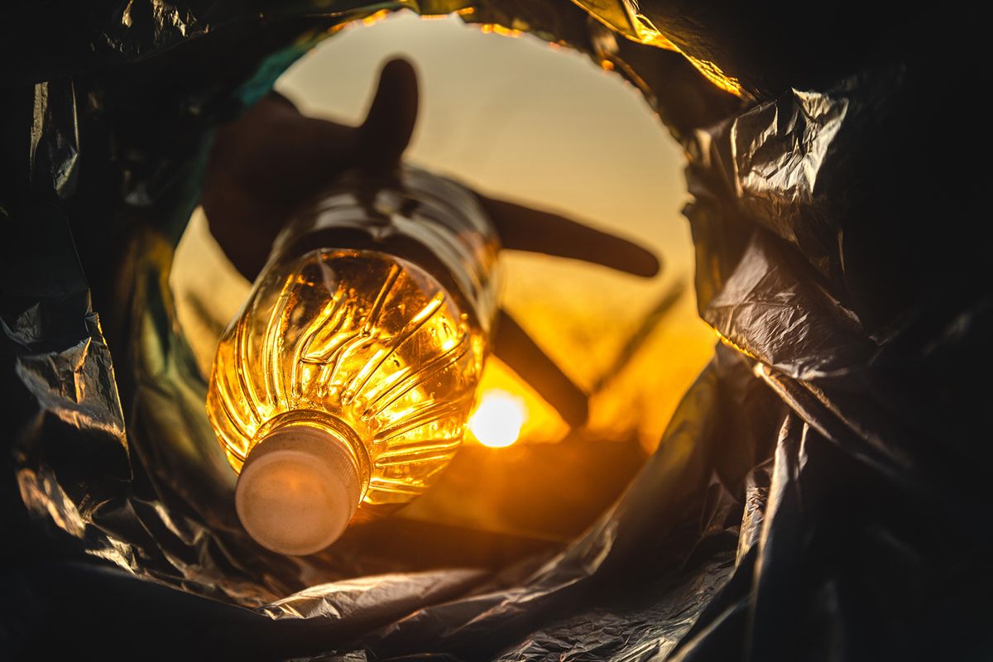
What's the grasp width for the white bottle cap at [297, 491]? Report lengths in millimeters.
Approximately 28 mm.
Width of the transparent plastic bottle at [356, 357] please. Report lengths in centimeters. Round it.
Approximately 7 cm.
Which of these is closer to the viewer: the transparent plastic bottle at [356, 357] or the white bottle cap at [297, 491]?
The white bottle cap.
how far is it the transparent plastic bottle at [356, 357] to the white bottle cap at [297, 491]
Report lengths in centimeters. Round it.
Approximately 6 cm.
